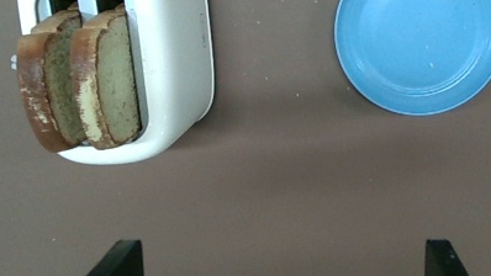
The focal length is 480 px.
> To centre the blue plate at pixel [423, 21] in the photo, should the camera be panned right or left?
Right.
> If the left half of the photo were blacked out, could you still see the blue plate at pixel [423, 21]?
Yes.
